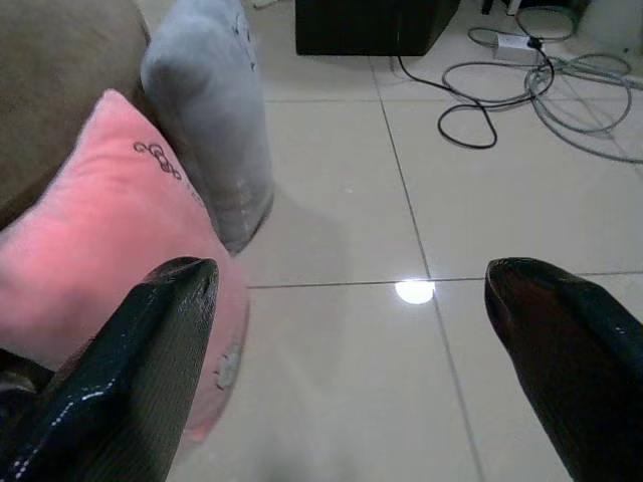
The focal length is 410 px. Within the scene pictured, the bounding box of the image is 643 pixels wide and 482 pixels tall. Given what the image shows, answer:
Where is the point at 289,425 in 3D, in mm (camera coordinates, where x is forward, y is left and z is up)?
(570, 43, -262)

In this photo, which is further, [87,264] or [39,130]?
[39,130]

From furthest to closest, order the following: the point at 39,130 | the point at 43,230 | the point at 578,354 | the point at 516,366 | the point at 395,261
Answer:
the point at 395,261, the point at 39,130, the point at 43,230, the point at 516,366, the point at 578,354

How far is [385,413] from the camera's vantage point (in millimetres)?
583

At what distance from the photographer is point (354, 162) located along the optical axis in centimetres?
90.1

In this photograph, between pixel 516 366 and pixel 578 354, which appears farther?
pixel 516 366

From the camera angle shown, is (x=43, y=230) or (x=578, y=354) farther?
(x=43, y=230)

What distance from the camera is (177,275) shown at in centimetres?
8.2

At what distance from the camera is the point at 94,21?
1.656 feet

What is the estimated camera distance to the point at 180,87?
482 mm

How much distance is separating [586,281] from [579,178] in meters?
0.973

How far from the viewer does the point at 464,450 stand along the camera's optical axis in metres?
0.558

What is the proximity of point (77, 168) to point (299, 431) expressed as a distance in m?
0.430

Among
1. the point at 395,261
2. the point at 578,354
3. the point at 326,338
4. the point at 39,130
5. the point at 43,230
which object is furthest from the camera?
the point at 395,261

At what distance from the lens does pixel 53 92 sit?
0.415 m

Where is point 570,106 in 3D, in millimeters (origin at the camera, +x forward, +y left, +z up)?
(1050, -643, 337)

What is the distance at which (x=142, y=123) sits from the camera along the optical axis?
1.387ft

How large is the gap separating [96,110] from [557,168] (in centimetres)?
90.1

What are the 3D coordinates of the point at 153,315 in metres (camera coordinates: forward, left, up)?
(0.068, 0.028, -0.013)

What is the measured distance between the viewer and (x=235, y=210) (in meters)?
0.677

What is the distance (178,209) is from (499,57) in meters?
1.124

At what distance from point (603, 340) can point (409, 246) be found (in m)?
0.718
